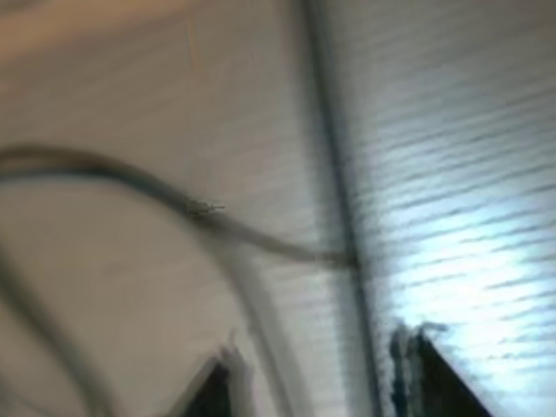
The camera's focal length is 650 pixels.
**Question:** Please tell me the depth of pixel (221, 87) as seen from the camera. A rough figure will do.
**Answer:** 20 centimeters

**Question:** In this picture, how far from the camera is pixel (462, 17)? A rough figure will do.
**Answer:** 16 centimeters

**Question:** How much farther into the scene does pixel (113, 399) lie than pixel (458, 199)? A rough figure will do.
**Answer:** 10 centimeters

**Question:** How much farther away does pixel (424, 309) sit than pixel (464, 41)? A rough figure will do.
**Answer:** 4 centimeters

